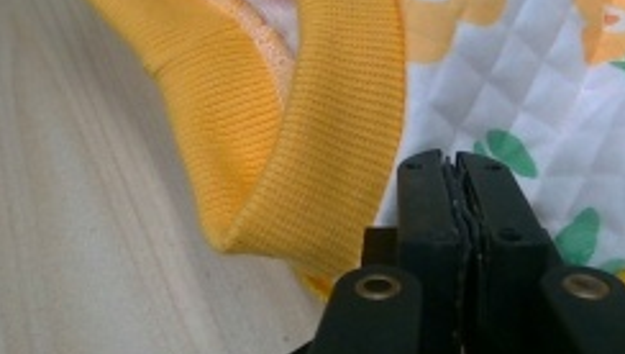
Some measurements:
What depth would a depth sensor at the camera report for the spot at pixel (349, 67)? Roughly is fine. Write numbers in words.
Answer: Four inches
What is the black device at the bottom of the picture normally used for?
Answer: Gripping and holding objects
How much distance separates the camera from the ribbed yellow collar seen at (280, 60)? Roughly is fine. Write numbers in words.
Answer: Four inches
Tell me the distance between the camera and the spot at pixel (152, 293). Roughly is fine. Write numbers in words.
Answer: Five inches
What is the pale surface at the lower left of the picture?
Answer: A surface with a wood-grain look
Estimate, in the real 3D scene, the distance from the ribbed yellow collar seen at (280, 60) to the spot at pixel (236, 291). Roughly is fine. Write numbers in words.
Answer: Two inches
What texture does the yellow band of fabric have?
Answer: The yellow band has a finely ribbed texture.
